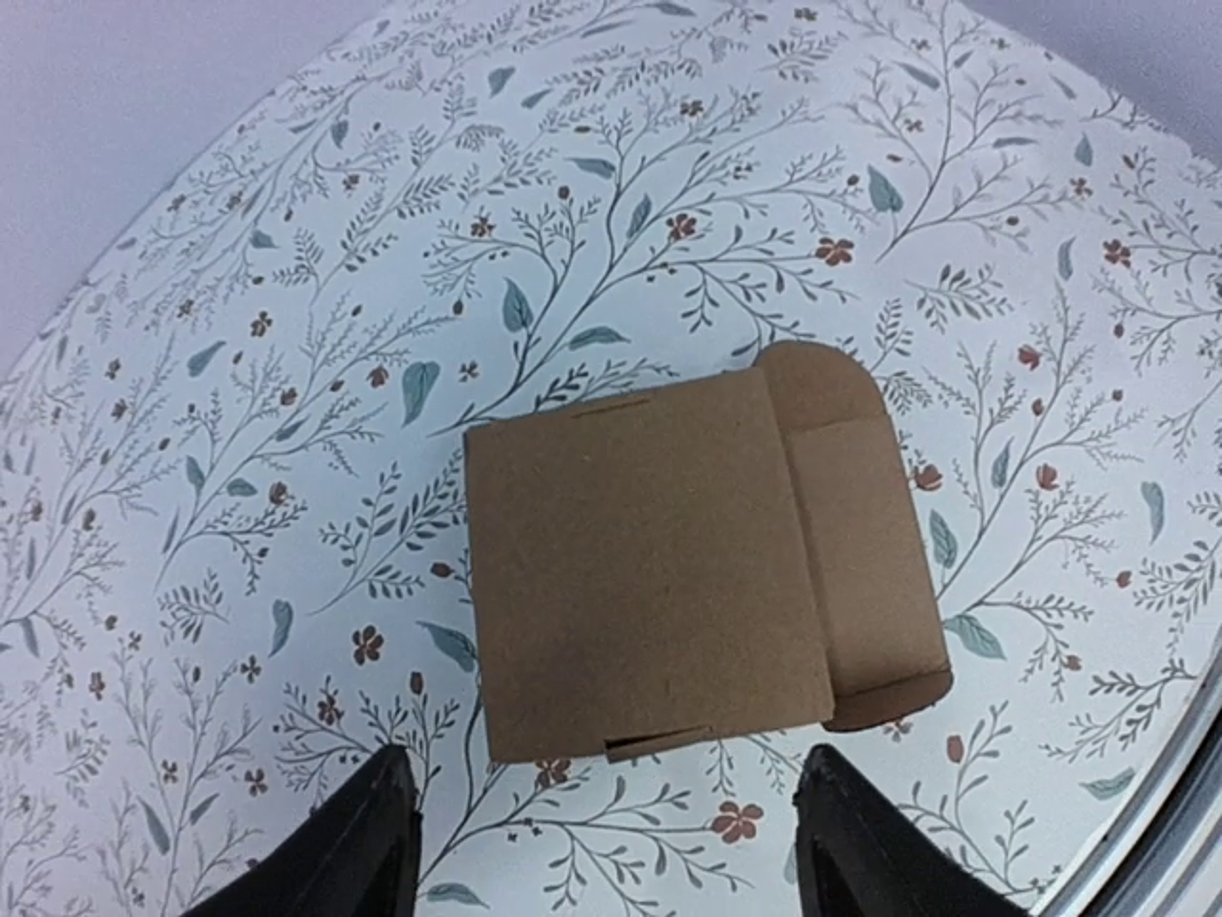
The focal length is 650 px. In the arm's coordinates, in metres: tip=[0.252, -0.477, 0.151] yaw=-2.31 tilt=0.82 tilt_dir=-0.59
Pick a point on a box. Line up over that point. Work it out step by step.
Box: at (697, 554)
Going straight down, the gripper lands at: (655, 746)
Error right in the image ≈ 0.013 m
Error up in the image ≈ 0.055 m
Image right, in the arm's axes = (cos(yaw), sin(yaw)) = (cos(-2.31), sin(-2.31)) = (-0.674, -0.739)
Image up, in the arm's axes = (-sin(yaw), cos(yaw)) = (0.739, -0.674)
Move = error right × image right + error up × image up = 0.013 × (-0.674, -0.739) + 0.055 × (0.739, -0.674) = (0.032, -0.047) m
Goal = tip + move = (0.252, -0.477) + (0.032, -0.047) = (0.284, -0.524) m
Distance to move = √(0.032² + (-0.047)²) = 0.057 m
Lined up before moving (within 0.02 m)? 0.057 ≥ 0.02, so no
